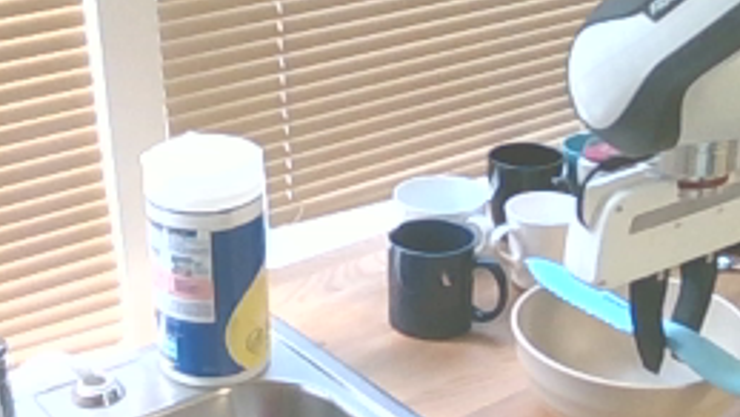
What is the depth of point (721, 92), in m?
0.660
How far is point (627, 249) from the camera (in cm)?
80.8
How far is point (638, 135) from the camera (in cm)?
66.8
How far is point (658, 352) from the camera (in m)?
0.874
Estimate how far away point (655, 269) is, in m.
0.840
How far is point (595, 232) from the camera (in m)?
0.791
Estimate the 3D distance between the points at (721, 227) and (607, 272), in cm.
11.2
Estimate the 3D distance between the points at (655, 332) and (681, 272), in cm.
5.5
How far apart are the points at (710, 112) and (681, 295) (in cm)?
26.4
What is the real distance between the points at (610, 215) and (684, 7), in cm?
21.5
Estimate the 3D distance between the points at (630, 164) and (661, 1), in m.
0.200
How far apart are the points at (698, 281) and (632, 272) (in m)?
0.084
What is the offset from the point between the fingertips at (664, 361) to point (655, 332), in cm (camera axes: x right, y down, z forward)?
-1.9, -2.6, -3.5
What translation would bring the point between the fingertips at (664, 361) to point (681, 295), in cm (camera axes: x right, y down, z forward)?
1.0, -5.3, -1.0
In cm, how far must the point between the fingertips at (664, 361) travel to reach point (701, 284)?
7.1
